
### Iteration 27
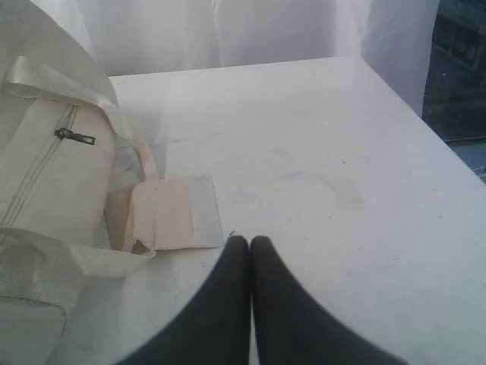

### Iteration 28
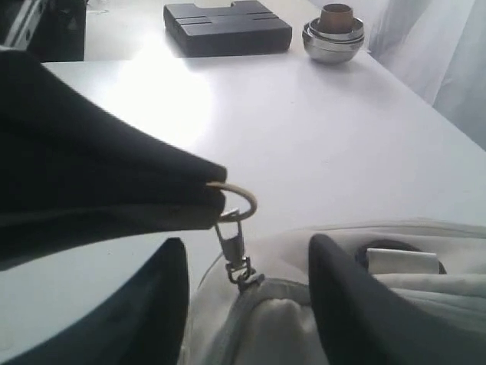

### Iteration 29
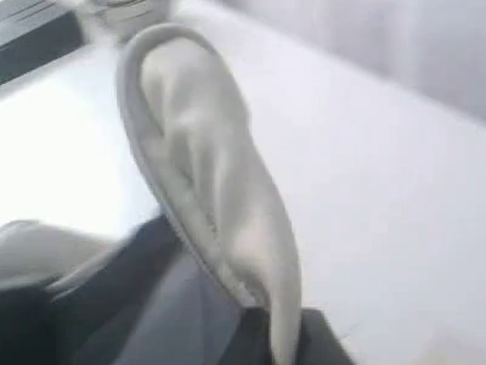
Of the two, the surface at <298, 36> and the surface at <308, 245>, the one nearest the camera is the surface at <308, 245>.
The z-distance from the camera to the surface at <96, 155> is 0.739m.
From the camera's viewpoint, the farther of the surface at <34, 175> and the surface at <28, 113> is the surface at <28, 113>.
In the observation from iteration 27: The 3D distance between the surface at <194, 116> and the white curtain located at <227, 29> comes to 0.265m.
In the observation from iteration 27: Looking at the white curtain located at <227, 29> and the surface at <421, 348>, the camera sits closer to the surface at <421, 348>.
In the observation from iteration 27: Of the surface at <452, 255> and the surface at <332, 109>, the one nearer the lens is the surface at <452, 255>.
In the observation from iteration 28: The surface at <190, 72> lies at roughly 0.795m from the camera.
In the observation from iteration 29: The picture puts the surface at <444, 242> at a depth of 0.522m.
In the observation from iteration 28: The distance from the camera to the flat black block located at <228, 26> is 0.863m.
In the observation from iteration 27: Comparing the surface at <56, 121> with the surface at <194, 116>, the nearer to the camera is the surface at <56, 121>.
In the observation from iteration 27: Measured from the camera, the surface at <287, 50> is 0.719m away.
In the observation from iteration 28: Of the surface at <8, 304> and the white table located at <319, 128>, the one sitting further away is the white table located at <319, 128>.
